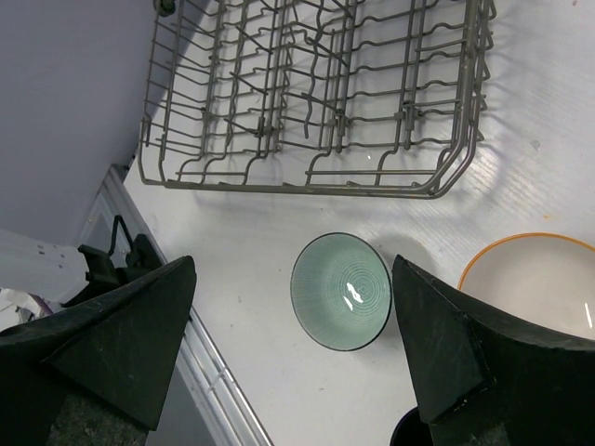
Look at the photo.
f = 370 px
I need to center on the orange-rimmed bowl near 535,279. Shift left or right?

right

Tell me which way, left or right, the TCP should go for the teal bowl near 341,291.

right

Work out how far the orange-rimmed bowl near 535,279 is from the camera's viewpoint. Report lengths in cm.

30.5 centimeters

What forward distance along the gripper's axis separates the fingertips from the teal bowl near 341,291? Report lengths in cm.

11.5 centimeters

